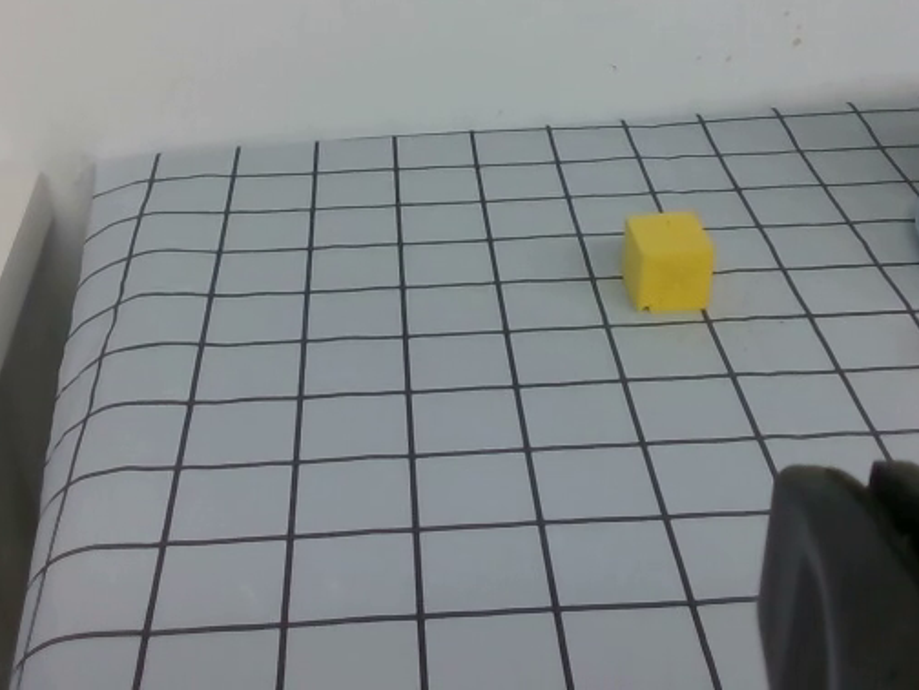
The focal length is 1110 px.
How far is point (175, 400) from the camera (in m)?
0.473
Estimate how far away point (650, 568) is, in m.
0.393
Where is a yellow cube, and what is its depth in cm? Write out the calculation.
Position in the image: (670, 252)
Edges: (668, 214), (668, 311)
Span in the image = 311 - 214 = 97 px
Real span ~ 4.5 cm
Distance from the camera = focal length * real span / span in the image = 1110 * 4.5 / 97 = 51.5 cm
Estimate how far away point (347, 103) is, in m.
0.645
